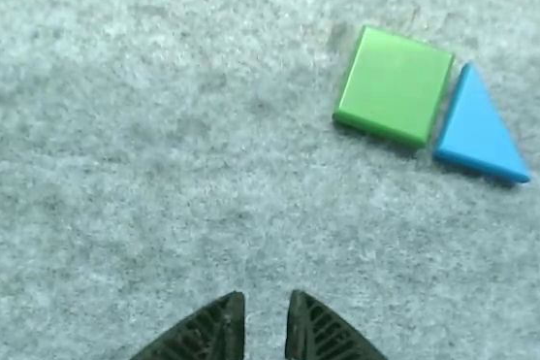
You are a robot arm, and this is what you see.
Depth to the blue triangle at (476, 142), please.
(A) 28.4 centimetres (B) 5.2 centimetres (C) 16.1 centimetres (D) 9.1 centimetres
(C)
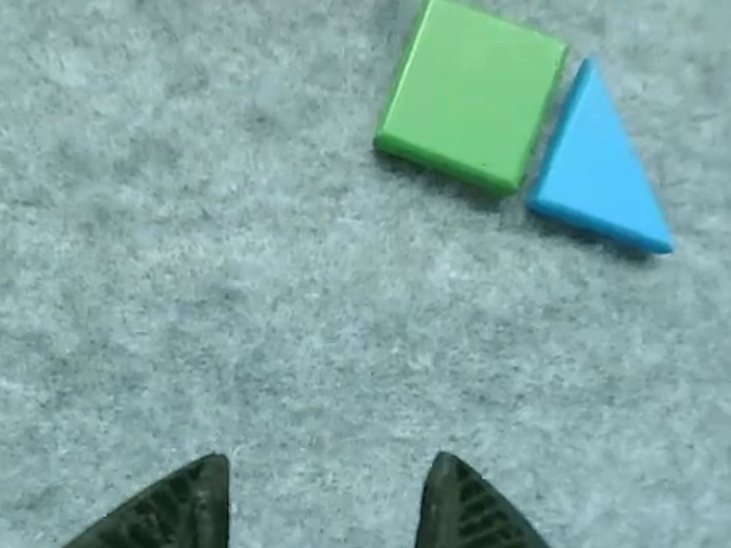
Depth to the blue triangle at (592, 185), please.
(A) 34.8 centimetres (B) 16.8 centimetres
(B)
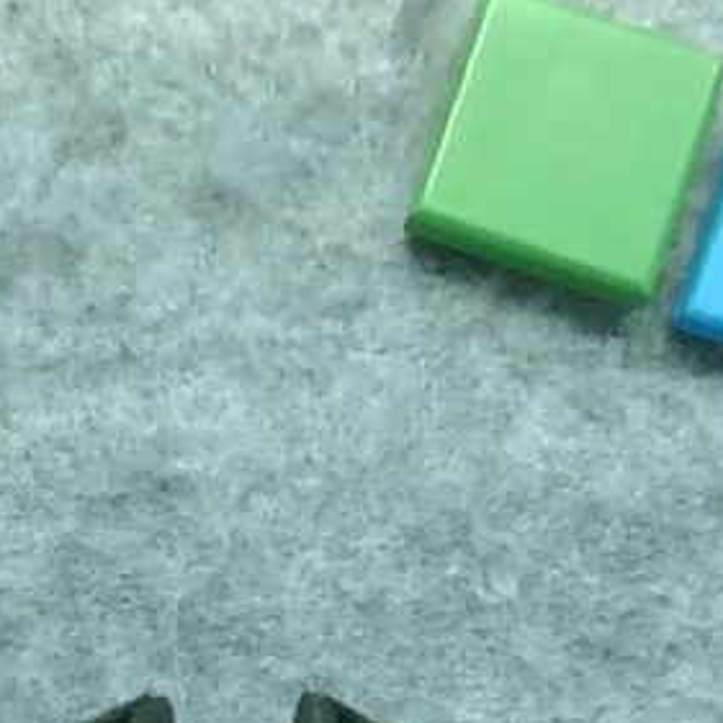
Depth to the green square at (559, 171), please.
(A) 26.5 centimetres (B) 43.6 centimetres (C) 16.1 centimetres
(C)
